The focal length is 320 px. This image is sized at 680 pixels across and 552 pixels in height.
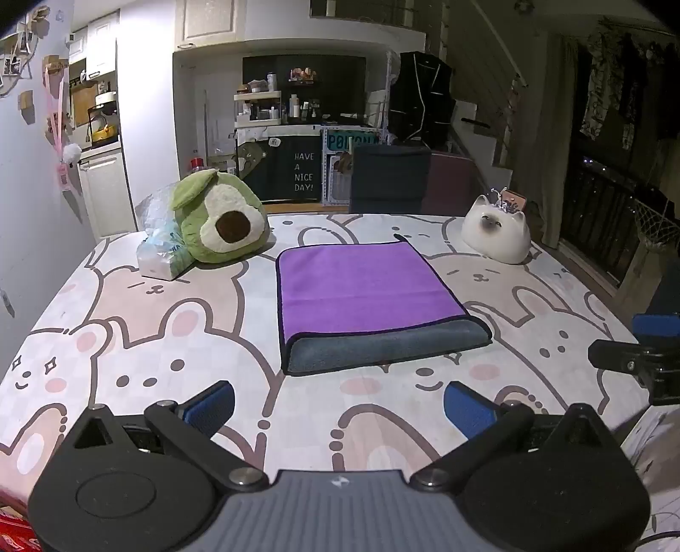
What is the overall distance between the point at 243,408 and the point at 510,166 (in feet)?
9.563

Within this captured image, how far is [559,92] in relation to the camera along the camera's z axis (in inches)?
75.05

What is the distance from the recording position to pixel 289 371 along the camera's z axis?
37.6cm

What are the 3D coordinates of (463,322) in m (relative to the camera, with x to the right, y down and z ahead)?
(0.185, 0.018, 0.448)

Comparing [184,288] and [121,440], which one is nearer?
[121,440]

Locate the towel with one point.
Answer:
[364,293]

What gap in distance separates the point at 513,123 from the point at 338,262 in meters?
2.443

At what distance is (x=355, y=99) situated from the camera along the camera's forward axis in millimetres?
2126

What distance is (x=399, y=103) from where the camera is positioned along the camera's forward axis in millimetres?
1781

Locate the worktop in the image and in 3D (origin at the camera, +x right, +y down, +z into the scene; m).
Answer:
(126, 352), at (-0.307, 0.061, 0.383)

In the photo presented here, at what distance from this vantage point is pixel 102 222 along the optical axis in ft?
6.439

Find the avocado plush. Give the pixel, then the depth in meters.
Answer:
[220, 221], 0.542 meters

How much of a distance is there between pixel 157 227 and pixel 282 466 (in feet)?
1.550

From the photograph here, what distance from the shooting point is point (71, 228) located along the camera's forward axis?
2.738 ft

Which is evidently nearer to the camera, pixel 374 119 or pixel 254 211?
pixel 254 211

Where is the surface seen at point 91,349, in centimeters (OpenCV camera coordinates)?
(-38.1, 6.1, 37.7)

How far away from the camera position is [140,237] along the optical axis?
2.218ft

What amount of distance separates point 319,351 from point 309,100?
7.017ft

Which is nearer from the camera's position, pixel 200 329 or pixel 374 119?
pixel 200 329

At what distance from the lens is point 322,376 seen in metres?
0.381
